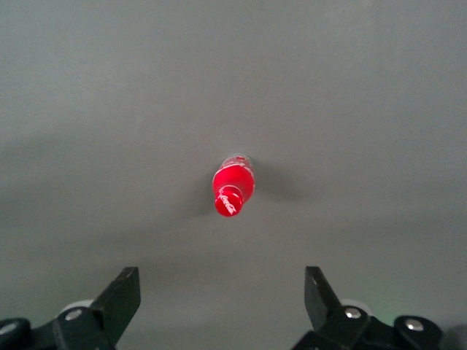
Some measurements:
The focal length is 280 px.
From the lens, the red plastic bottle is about 32.1 centimeters away.
